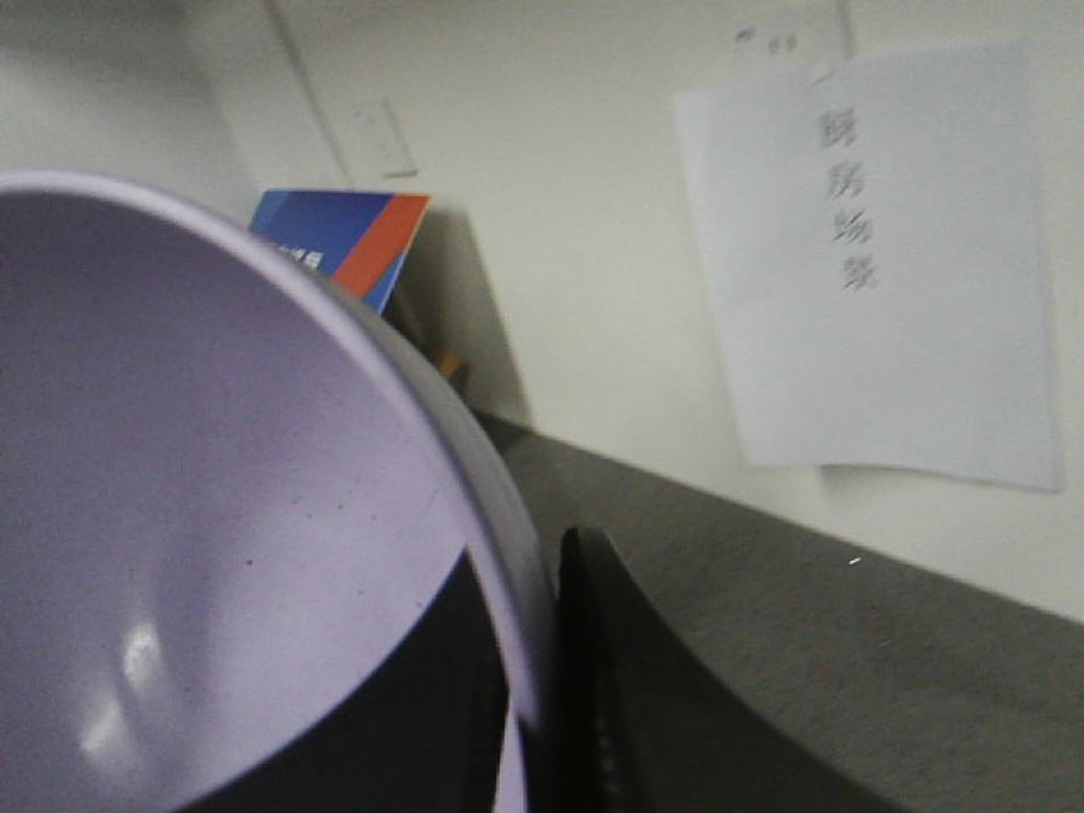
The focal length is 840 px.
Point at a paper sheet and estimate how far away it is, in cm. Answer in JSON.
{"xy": [879, 254], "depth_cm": 55.8}
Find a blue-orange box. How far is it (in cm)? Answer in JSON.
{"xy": [341, 244], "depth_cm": 102.6}
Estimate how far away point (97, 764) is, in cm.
16.1
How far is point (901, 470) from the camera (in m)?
0.64
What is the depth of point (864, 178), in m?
0.54
